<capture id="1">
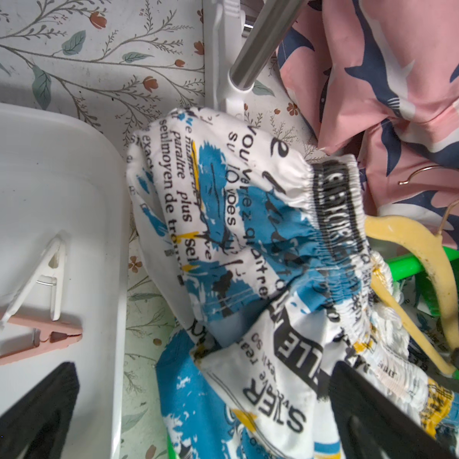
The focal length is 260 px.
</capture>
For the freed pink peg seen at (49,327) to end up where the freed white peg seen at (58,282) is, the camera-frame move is 0.3 cm right, 3.0 cm up and 0.7 cm forward.
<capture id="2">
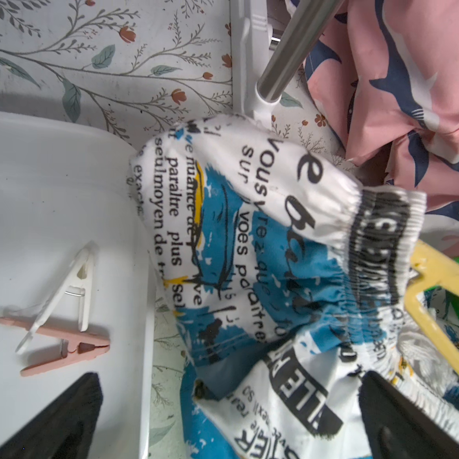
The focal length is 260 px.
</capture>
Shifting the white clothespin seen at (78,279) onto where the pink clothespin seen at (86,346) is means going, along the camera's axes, 0.6 cm right, 4.9 cm down and 0.1 cm forward.
